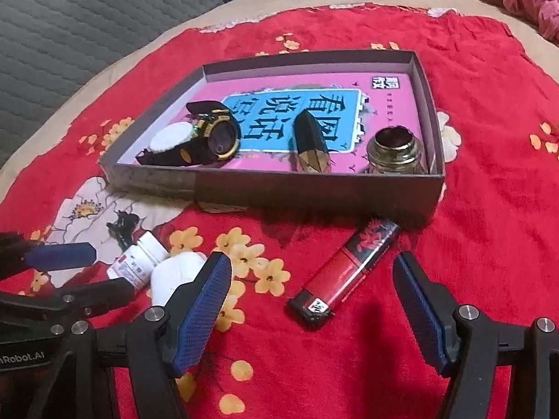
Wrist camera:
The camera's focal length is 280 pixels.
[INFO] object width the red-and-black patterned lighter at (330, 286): 2 cm
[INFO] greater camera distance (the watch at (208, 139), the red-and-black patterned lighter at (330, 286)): The watch
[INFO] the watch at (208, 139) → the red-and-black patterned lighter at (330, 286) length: 14 cm
